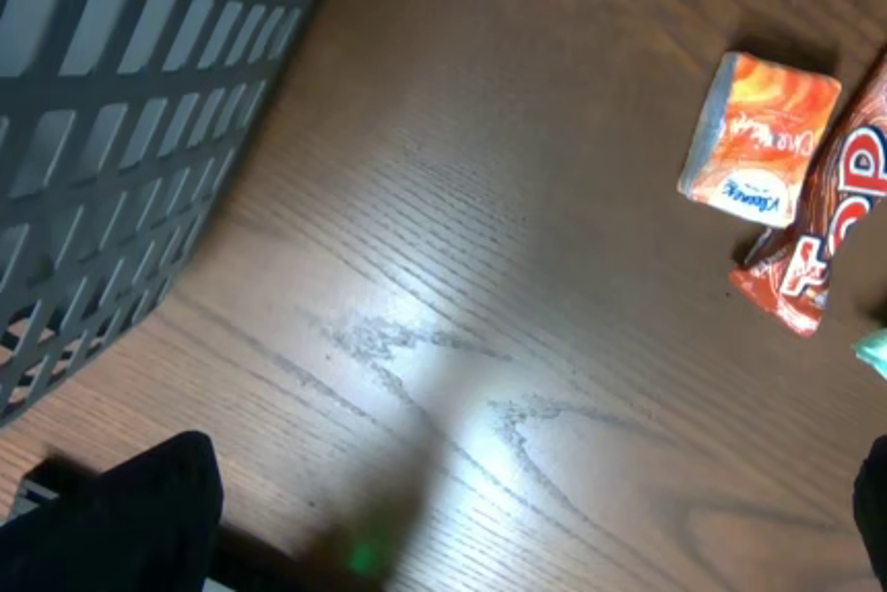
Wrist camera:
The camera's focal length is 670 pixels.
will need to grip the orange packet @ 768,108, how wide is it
5.4 cm.
